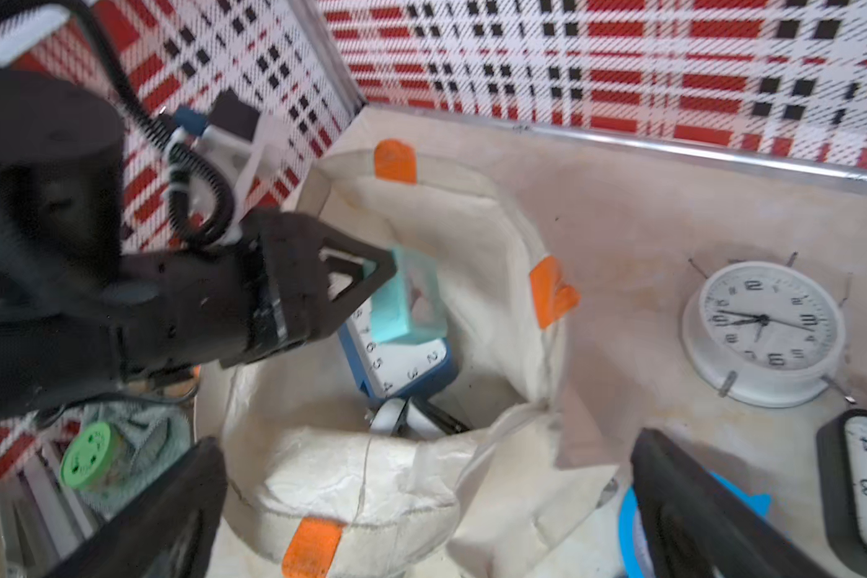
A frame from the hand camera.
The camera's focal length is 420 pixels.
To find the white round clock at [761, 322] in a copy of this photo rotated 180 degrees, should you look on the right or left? left
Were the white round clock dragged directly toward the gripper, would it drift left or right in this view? left
